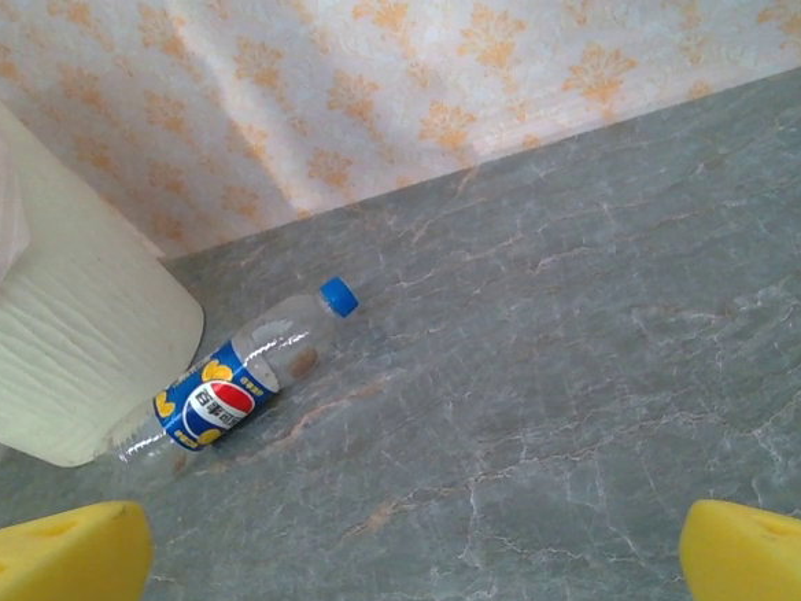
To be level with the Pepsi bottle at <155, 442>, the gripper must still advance 0.26 meters.
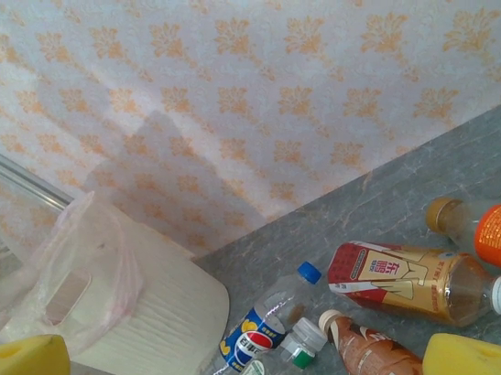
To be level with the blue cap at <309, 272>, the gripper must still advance 0.33 meters.
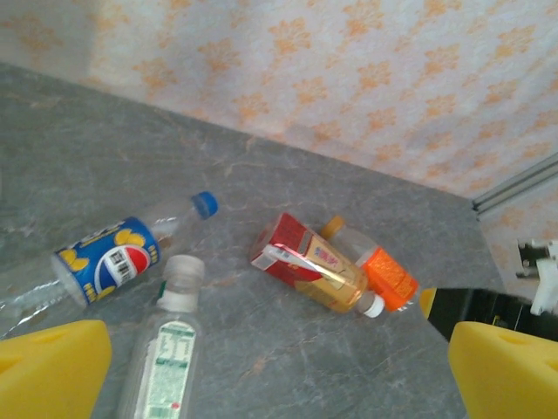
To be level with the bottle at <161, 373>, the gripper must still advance 0.12 meters.
